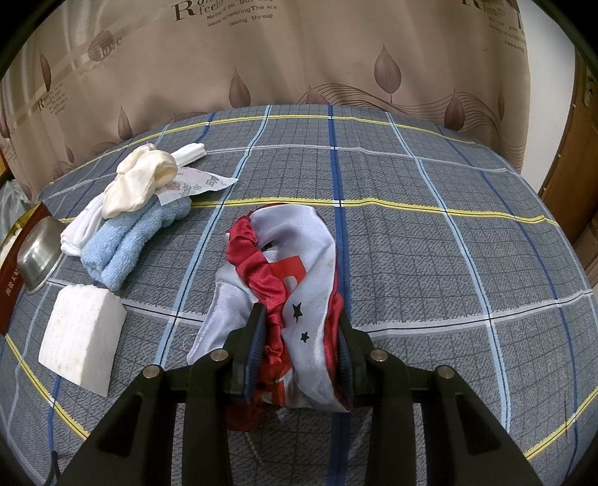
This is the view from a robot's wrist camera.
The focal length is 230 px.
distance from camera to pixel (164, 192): 0.16 meters.
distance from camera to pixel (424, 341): 0.11 meters.
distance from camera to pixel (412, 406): 0.05 meters.
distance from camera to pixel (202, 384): 0.06 meters.
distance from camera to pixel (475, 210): 0.18 meters.
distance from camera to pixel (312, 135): 0.28 meters.
